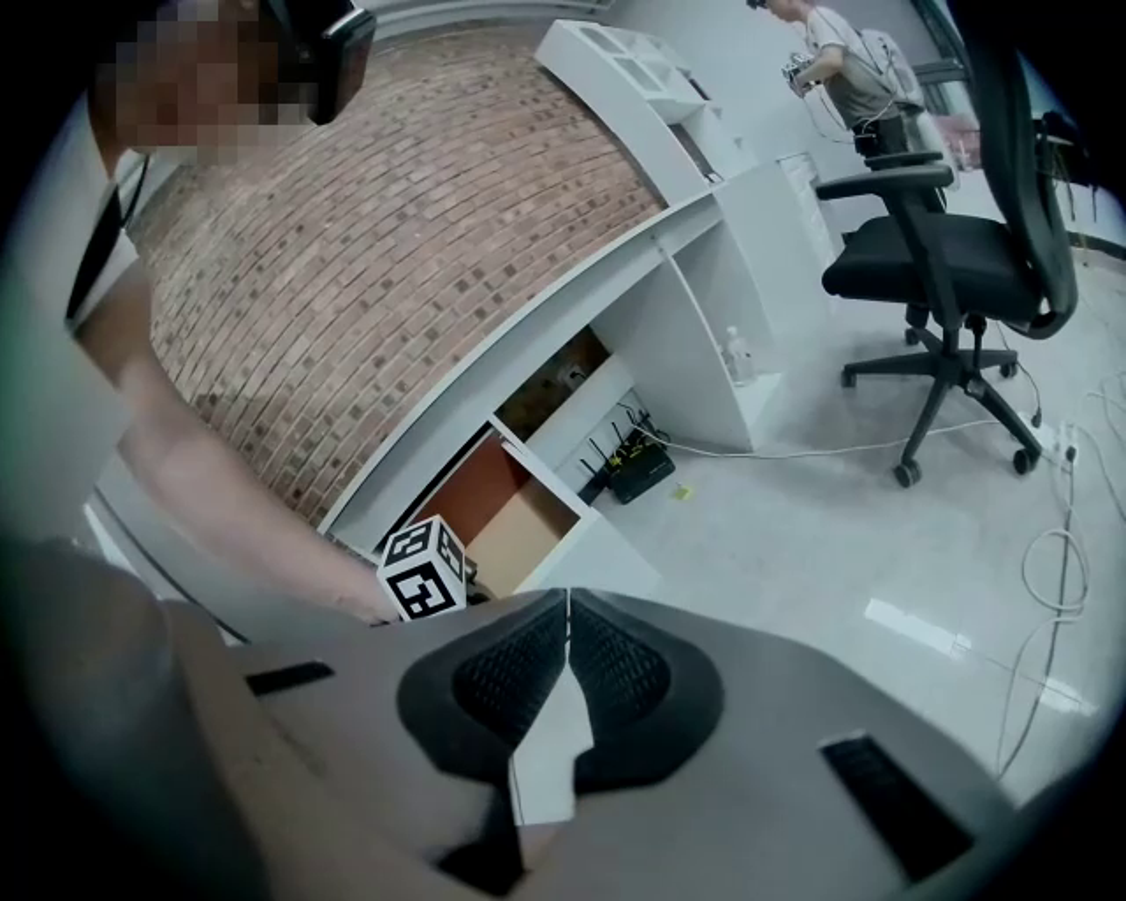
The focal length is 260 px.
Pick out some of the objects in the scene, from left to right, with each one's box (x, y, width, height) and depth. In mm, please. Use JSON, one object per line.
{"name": "white marker cube", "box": [378, 516, 88, 105], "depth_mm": 214}
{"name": "white shelf", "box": [526, 355, 107, 115], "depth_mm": 985}
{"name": "clear plastic bottle", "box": [725, 326, 30, 59], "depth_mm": 810}

